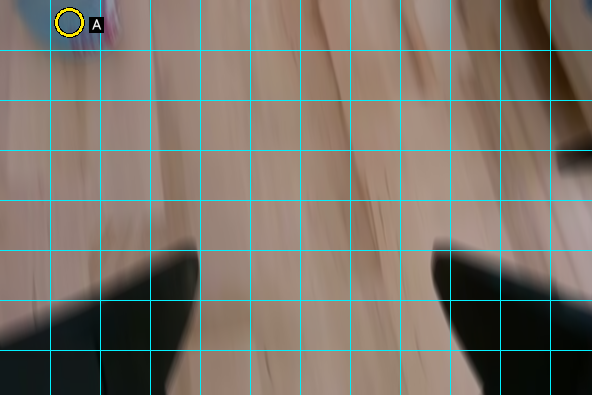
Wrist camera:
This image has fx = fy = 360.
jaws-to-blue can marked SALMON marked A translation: 6.0 inches to the left, 3.3 inches up and 6.1 inches forward
